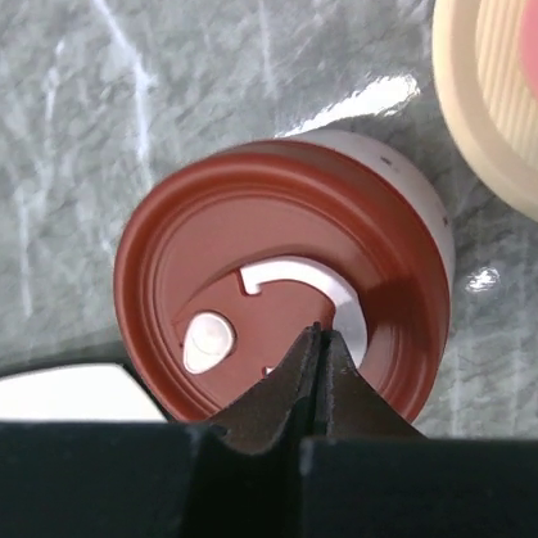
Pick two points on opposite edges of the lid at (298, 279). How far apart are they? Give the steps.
Real size ≈ 11.0 cm
Edge pixels: (114, 279), (444, 279)
Size in pixels = 444 - 114 = 330 px
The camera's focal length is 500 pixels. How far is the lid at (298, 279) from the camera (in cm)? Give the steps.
Depth = focal length × real size / size in pixels = 500 × 11.0 / 330 = 16.7 cm
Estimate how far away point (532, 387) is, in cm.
24.3
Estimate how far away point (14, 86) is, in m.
0.26
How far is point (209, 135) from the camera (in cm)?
24.0
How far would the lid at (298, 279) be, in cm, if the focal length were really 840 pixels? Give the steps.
Depth = focal length × real size / size in pixels = 840 × 11.0 / 330 = 28.0 cm
